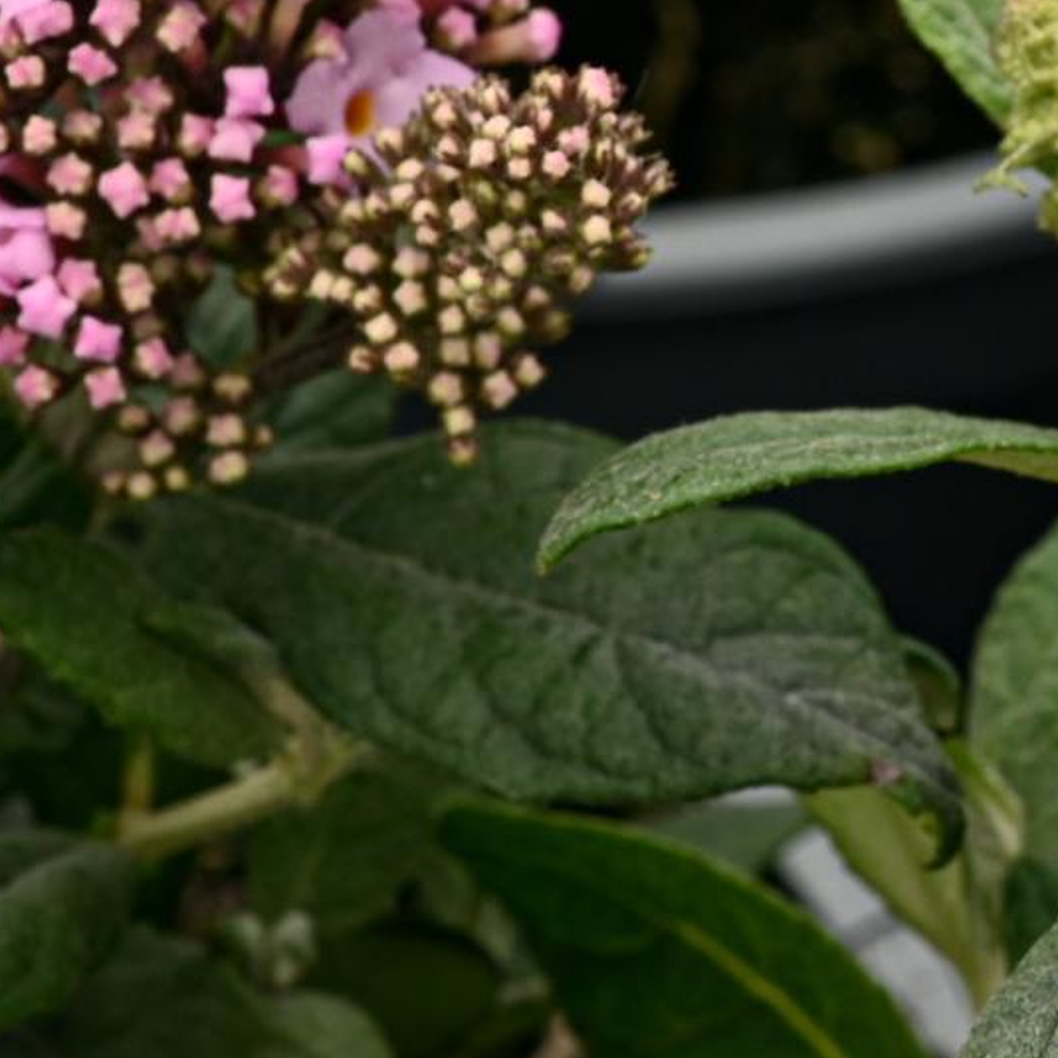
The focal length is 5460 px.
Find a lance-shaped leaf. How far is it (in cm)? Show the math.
Position in the image: (569, 640)
Opposite edges: (165, 526), (934, 740)
Span in the image = √((934 - 165)² + (740 - 526)²) = 798 px
Actual span ≈ 7.2 cm
Distance = focal length · actual span / span in the image = 5460 · 7.2 / 798 = 49.3 cm
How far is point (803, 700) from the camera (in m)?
0.48
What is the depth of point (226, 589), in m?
0.50
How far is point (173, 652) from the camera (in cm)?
49.4
